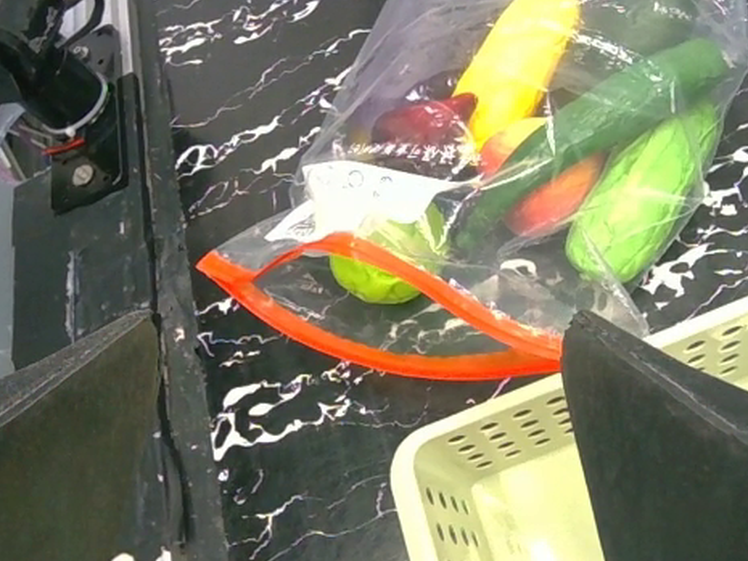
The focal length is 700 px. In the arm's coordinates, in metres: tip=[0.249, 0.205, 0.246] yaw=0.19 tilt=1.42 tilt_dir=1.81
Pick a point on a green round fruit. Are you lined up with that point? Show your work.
Green round fruit: pixel (410, 238)
Where the gripper would land if lowered vertically: (526, 502)
Gap right in the image ≈ -0.026 m
Gap up in the image ≈ 0.102 m
Image right, in the arm's axes = (cos(yaw), sin(yaw)) = (cos(0.19), sin(0.19)) = (0.982, 0.189)
Image up, in the arm's axes = (-sin(yaw), cos(yaw)) = (-0.189, 0.982)
Move = gap right × image right + gap up × image up = -0.026 × (0.982, 0.189) + 0.102 × (-0.189, 0.982) = (-0.045, 0.095) m
New position = tip + move = (0.249, 0.205) + (-0.045, 0.095) = (0.204, 0.300) m
Length of the move = √((-0.045)² + 0.095²) = 0.105 m
Lined up (within 0.02 m)? 0.105 ≥ 0.02, so no
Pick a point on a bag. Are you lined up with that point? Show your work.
Bag: pixel (496, 195)
Where the gripper would land if lowered vertically: (526, 502)
Gap right in the image ≈ 0.014 m, ignoring height (the point only appears left of the landing spot because of the viewpoint)
Gap up in the image ≈ 0.124 m
Image right, in the arm's axes = (cos(yaw), sin(yaw)) = (cos(0.19), sin(0.19)) = (0.982, 0.189)
Image up, in the arm's axes = (-sin(yaw), cos(yaw)) = (-0.189, 0.982)
Move = gap right × image right + gap up × image up = 0.014 × (0.982, 0.189) + 0.124 × (-0.189, 0.982) = (-0.010, 0.124) m
New position = tip + move = (0.249, 0.205) + (-0.010, 0.124) = (0.239, 0.329) m
Length of the move = √((-0.010)² + 0.124²) = 0.124 m
Lined up (within 0.02 m)? 0.124 ≥ 0.02, so no
